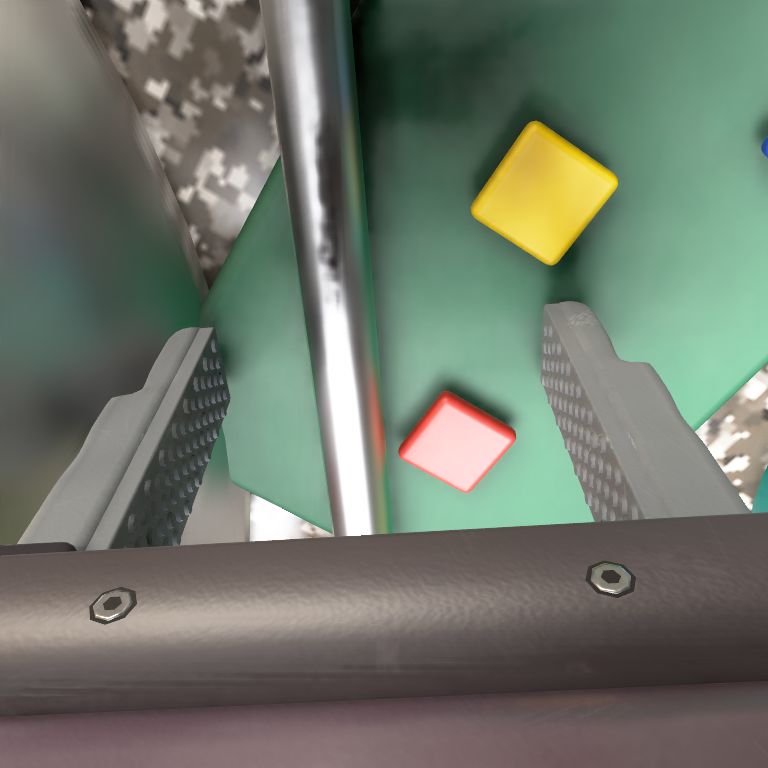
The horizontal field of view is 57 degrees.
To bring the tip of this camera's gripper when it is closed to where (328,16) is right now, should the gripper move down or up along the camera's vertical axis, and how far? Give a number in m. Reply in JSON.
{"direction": "up", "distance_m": 0.056}

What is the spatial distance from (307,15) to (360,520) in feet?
0.365

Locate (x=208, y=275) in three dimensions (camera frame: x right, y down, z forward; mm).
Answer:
(-43, -27, 172)

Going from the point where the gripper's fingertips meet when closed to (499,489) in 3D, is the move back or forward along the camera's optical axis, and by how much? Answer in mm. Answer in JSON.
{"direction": "forward", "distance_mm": 22}

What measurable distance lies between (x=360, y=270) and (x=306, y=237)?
1.3 centimetres

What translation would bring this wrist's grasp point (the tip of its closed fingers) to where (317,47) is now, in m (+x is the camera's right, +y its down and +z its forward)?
(-0.011, -0.051, -0.043)

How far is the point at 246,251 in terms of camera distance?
0.516ft

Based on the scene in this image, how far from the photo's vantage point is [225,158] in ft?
0.516

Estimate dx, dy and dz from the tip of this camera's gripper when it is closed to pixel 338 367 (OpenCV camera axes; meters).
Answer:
(-0.009, 0.004, -0.011)

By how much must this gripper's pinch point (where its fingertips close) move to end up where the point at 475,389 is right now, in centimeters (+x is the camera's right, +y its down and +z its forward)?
(2.3, 0.9, 0.7)

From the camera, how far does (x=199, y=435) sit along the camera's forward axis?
0.470ft

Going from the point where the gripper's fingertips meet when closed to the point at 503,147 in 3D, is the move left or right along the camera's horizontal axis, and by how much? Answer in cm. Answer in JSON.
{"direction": "right", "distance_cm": 2.5}

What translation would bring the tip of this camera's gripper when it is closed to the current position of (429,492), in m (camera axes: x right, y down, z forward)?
(0.013, 0.036, 0.024)

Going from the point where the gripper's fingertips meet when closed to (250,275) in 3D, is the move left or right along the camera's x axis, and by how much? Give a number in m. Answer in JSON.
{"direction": "left", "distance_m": 0.030}

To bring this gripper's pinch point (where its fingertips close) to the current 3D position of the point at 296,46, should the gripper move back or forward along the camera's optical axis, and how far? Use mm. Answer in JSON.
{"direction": "back", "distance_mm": 43}

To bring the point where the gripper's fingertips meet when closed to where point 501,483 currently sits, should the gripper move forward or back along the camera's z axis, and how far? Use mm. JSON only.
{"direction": "forward", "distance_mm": 21}

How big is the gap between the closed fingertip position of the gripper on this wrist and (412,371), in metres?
0.010

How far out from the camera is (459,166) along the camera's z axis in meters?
0.145

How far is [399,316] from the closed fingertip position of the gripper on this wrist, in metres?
0.010
